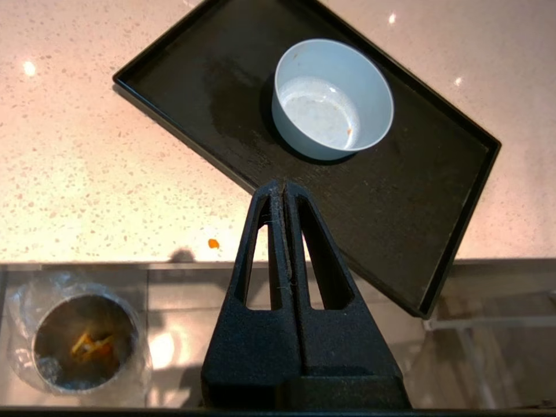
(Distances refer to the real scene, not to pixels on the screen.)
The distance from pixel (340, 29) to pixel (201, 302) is 87.3 cm.
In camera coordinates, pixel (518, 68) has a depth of 57.0 cm.
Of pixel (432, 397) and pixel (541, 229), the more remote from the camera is pixel (432, 397).
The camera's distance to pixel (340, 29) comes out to 45.6 cm.
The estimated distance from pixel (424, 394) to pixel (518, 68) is 107.6 cm.
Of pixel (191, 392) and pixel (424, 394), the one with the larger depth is pixel (424, 394).
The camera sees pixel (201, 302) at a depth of 111.2 cm.
